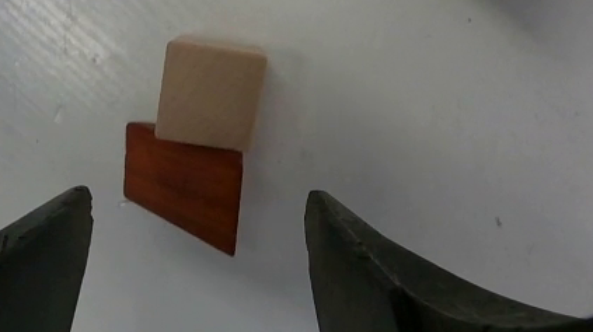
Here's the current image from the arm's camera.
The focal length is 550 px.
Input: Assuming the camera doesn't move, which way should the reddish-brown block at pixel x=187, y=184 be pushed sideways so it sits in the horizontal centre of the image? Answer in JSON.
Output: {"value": "right"}
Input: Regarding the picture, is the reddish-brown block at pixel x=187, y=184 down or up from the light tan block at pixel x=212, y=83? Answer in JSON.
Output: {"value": "down"}
